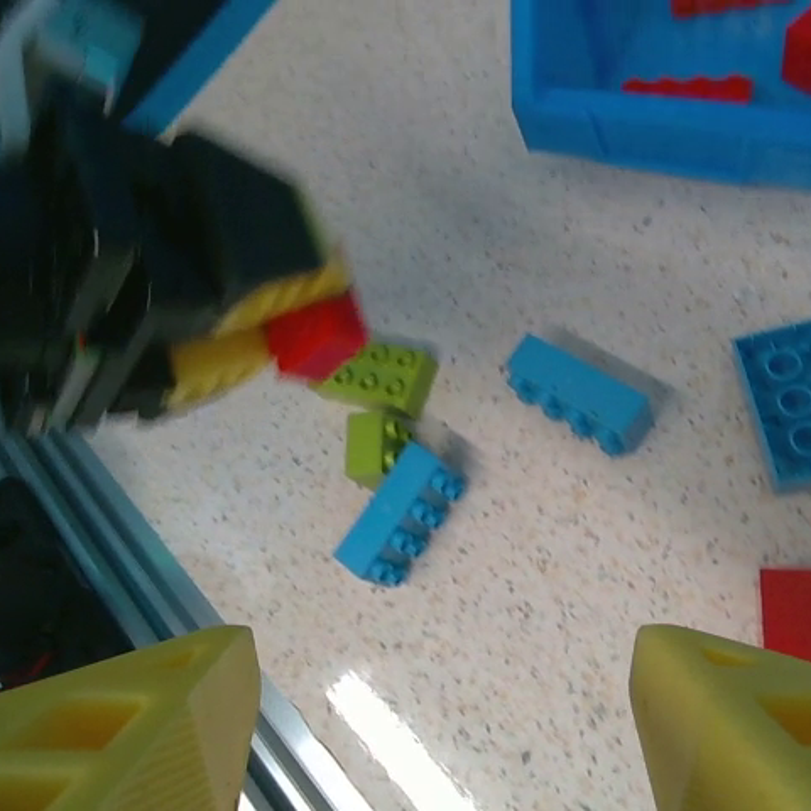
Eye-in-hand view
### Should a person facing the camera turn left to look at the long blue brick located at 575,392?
Yes

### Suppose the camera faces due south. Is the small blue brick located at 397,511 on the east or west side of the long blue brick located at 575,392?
East

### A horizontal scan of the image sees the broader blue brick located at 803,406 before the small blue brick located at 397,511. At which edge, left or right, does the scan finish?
Left

